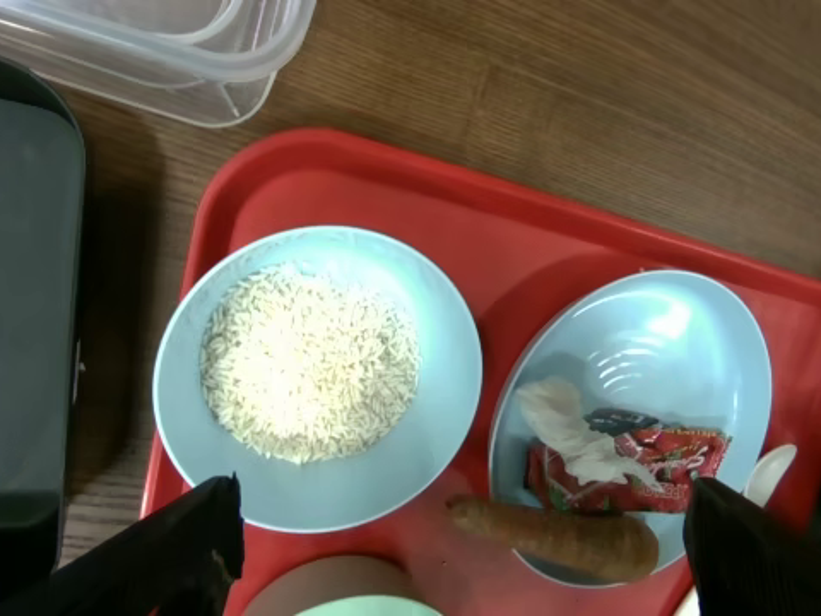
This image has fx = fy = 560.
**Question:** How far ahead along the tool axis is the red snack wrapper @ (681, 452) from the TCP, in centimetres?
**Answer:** roughly 18.3 cm

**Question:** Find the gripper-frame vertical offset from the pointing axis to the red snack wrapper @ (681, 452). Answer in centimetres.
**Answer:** down 14.5 cm

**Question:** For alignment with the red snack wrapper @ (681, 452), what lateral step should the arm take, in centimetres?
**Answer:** right 12.6 cm

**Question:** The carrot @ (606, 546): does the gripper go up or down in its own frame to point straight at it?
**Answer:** down

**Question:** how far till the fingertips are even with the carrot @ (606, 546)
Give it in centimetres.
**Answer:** roughly 13.0 cm

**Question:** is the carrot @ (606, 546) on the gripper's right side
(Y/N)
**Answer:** Y

